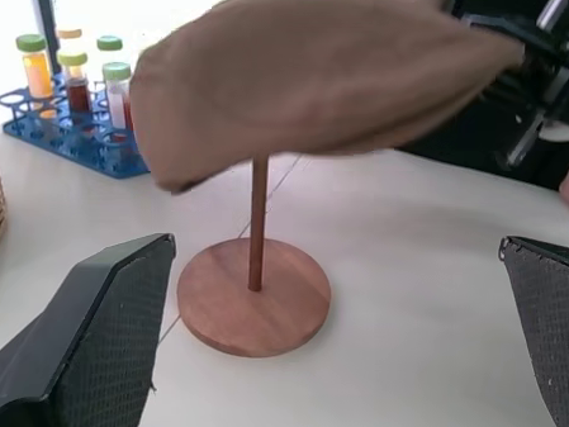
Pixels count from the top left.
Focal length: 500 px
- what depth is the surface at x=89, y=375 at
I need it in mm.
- 66 millimetres
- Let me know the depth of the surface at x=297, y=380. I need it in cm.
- 37 centimetres
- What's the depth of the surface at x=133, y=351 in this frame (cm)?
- 8 centimetres
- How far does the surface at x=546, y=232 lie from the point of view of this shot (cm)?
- 55 centimetres
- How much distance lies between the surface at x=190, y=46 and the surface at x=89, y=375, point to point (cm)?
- 24 centimetres
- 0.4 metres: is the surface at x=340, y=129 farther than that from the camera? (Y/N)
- N
